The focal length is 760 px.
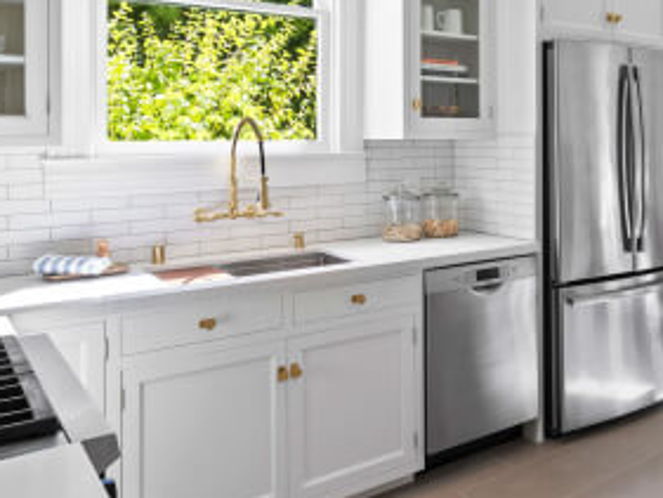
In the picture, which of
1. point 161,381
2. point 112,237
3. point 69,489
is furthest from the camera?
point 112,237

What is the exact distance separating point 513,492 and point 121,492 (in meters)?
1.41

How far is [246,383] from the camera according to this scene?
274 centimetres

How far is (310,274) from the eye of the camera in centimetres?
276

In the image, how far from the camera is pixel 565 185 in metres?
3.25

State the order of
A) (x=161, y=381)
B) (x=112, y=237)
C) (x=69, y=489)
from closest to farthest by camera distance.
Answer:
(x=69, y=489)
(x=161, y=381)
(x=112, y=237)

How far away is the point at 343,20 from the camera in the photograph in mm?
3407

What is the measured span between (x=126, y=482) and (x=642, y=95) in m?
2.62

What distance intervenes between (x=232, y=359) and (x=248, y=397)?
150 millimetres

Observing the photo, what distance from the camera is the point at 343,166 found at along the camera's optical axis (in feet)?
11.7

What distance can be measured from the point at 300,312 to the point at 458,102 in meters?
1.27

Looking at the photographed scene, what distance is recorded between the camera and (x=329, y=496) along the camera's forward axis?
293 centimetres

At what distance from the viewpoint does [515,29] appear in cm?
330

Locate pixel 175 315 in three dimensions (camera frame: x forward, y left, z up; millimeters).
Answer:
(2609, 463, -193)

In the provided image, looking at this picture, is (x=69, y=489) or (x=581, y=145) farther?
(x=581, y=145)

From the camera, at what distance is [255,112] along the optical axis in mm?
3415

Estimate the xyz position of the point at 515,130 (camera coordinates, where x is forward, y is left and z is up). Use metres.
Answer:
(3.36, -0.85, 0.54)

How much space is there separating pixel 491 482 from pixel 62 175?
2.01 m

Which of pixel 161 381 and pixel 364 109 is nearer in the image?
pixel 161 381

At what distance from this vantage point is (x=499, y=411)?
328cm

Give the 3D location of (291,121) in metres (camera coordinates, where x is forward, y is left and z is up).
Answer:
(3.49, 0.16, 0.58)

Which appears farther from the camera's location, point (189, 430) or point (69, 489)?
point (189, 430)

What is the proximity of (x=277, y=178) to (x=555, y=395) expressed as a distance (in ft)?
5.17
